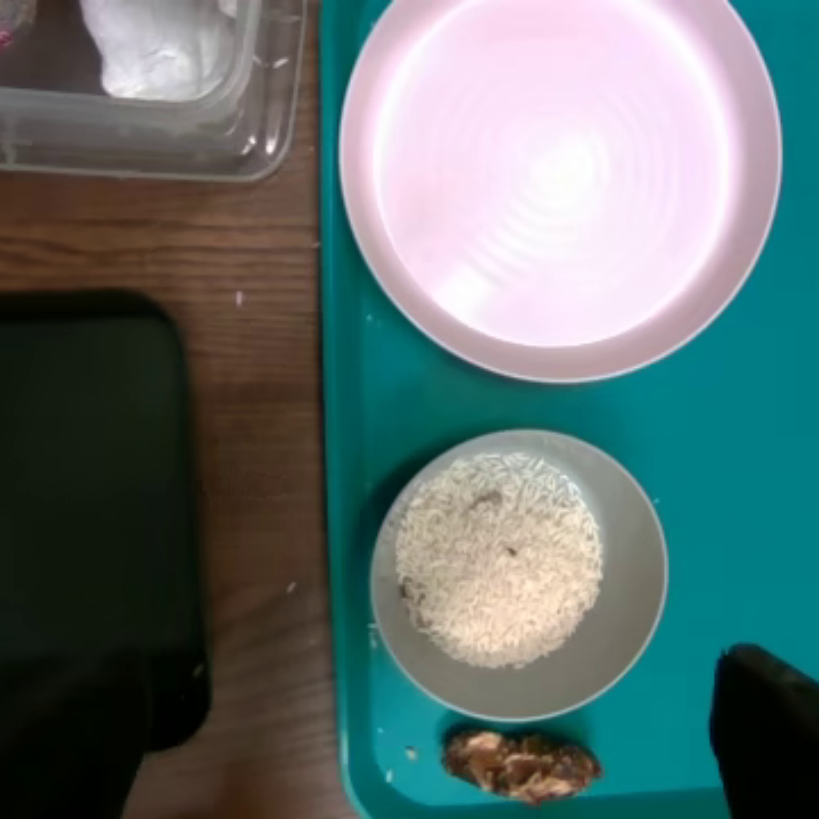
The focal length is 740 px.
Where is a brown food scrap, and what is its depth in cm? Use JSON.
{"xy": [531, 770], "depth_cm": 33.1}
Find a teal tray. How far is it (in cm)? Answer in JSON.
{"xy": [742, 424], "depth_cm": 34.4}
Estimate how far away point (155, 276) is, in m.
0.316
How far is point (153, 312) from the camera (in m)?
0.315
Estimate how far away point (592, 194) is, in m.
0.323
